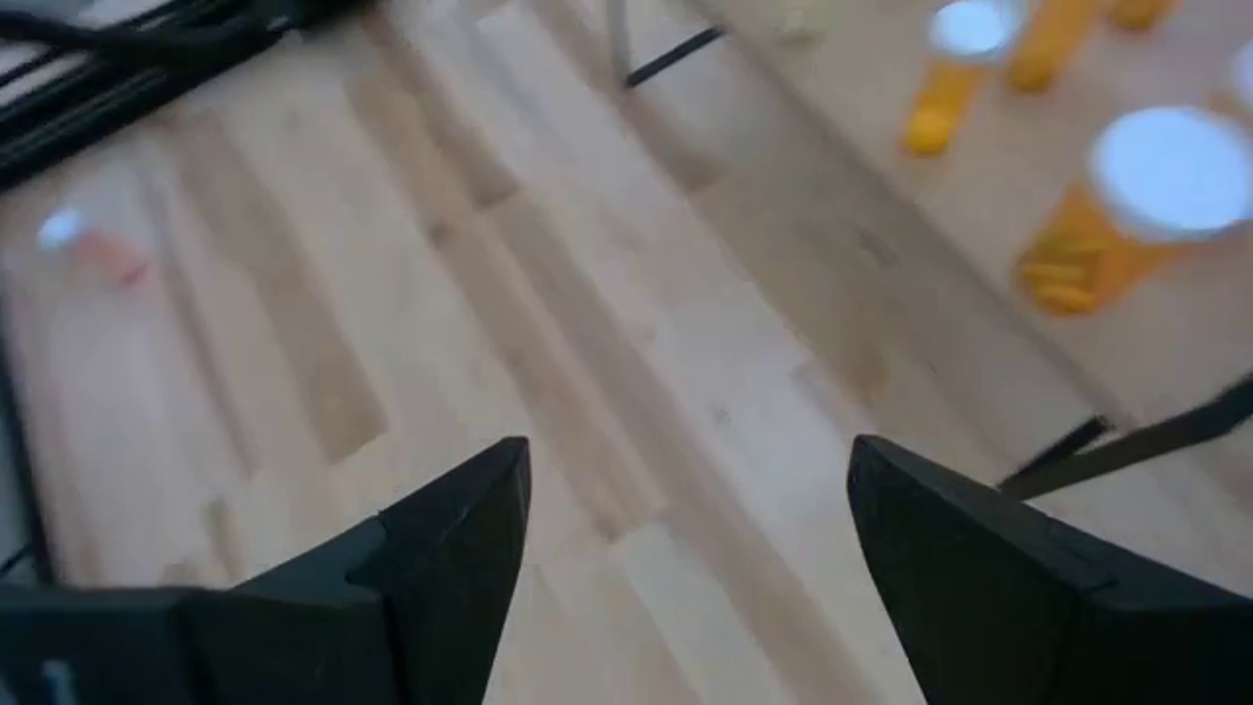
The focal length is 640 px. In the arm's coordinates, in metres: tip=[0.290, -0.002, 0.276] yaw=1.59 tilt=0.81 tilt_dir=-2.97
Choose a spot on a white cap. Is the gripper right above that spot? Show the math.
White cap: pixel (1167, 157)
Going straight down, the gripper lands at: (730, 592)
Gap right in the image: about 0.144 m
Gap up in the image: about 0.108 m
Image right, in the arm's axes = (cos(yaw), sin(yaw)) = (cos(1.59), sin(1.59)) = (-0.019, 1.000)
Image up, in the arm's axes = (-sin(yaw), cos(yaw)) = (-1.000, -0.019)
Move = gap right * image right + gap up * image up = 0.144 * (-0.019, 1.000) + 0.108 * (-1.000, -0.019) = (-0.111, 0.142) m
New position = tip + move = (0.290, -0.002) + (-0.111, 0.142) = (0.179, 0.140) m
Length of the move = sqrt((-0.111)^2 + 0.142^2) = 0.180 m
Lined up (within 0.02 m)? 0.180 >= 0.02, so no
